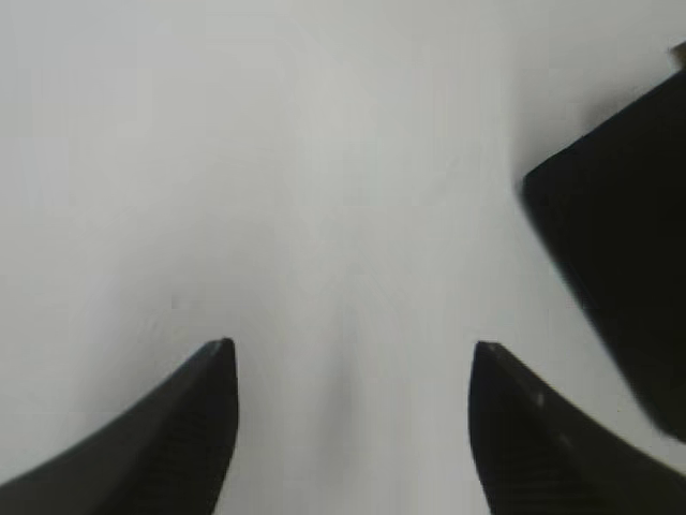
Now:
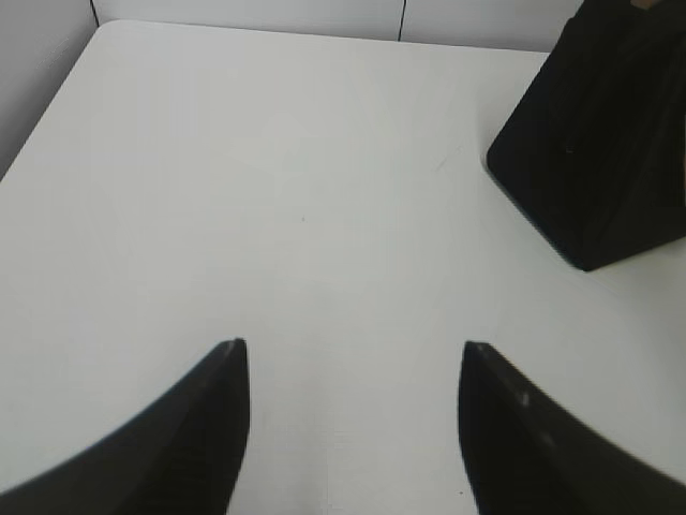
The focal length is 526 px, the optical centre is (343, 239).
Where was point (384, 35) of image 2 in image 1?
out of view
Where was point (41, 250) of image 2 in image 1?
out of view
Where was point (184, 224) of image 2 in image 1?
out of view
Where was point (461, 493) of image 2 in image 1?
out of view
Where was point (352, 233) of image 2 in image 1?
hidden
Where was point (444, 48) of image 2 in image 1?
out of view
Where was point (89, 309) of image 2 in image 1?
out of view
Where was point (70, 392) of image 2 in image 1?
out of view
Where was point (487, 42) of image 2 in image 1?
out of view
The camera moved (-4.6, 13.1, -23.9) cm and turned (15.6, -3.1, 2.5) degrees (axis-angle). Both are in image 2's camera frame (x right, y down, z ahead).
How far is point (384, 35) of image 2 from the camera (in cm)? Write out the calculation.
Match in image 1: out of view, so can't triangulate
Estimated depth ≈ 70.3 cm
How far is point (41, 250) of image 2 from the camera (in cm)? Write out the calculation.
Match in image 1: out of view, so can't triangulate
Estimated depth ≈ 43.0 cm
